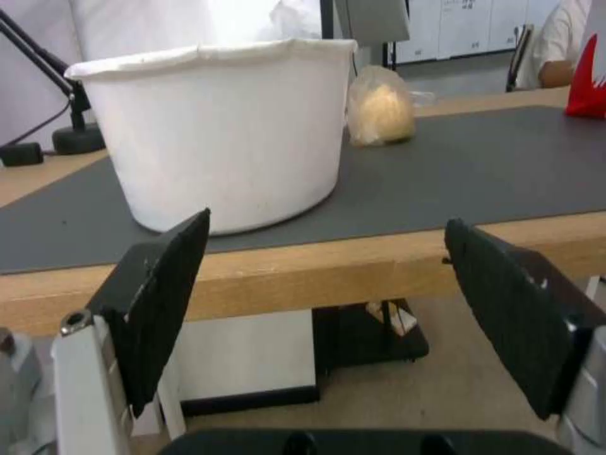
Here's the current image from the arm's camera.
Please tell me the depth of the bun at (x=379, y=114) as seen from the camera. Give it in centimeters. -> Estimated at 39.7 centimeters.
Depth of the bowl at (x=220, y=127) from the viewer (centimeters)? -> That's 18.9 centimeters.
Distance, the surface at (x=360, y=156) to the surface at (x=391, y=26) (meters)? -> That's roughly 1.652 meters.
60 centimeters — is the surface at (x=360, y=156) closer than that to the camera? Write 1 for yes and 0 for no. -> 1
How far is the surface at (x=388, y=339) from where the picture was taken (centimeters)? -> Around 121.9 centimeters.
